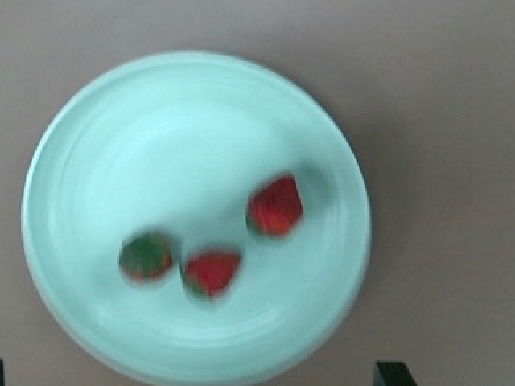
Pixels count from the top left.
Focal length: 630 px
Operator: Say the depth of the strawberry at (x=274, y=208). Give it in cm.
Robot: Its depth is about 34.8 centimeters.
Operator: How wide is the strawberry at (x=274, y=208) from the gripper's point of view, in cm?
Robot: It's about 3.4 centimeters across.
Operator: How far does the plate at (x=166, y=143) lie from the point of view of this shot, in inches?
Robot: I'd estimate 14.3 inches.
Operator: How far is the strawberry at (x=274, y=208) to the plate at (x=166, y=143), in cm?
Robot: That's roughly 7.3 centimeters.
